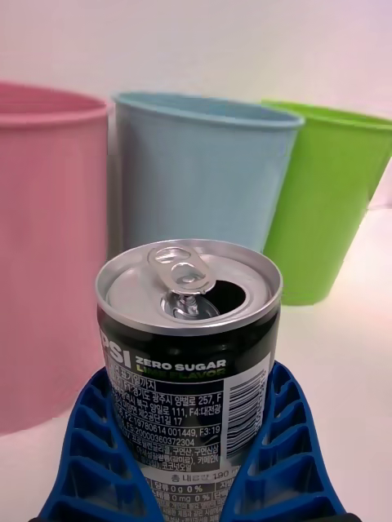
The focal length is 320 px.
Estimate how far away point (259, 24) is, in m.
0.36
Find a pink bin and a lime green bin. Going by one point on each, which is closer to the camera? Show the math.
Pink bin: at (53, 160), depth ≈ 15.8 cm
Lime green bin: at (332, 173), depth ≈ 32.1 cm
Compare the depths: 15.8 < 32.1
Closer to the camera: pink bin
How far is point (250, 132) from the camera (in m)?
0.22
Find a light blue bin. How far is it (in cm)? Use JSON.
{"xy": [175, 165], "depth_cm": 23.5}
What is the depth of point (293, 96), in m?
0.44
